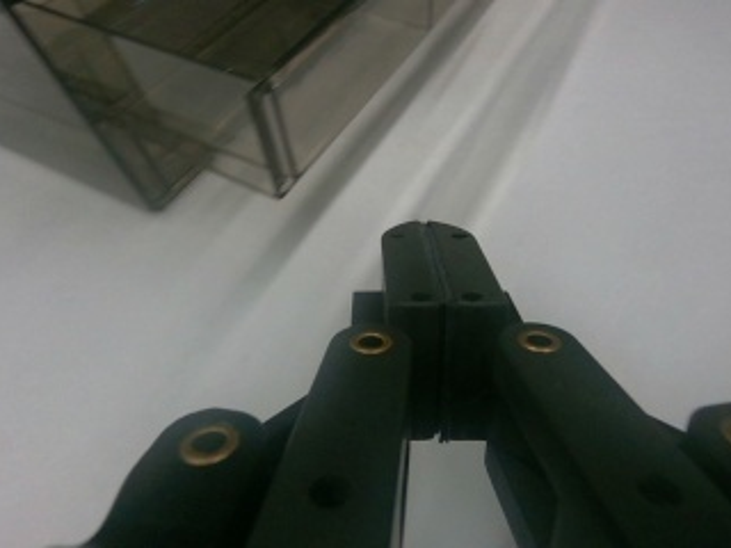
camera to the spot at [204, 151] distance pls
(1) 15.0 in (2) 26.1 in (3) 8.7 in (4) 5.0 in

4

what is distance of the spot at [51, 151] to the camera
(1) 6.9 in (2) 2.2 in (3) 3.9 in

1

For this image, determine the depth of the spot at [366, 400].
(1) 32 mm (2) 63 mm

2

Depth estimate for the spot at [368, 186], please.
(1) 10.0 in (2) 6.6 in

2

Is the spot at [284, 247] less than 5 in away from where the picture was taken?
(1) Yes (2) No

2

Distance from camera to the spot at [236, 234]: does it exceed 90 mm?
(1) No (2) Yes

2

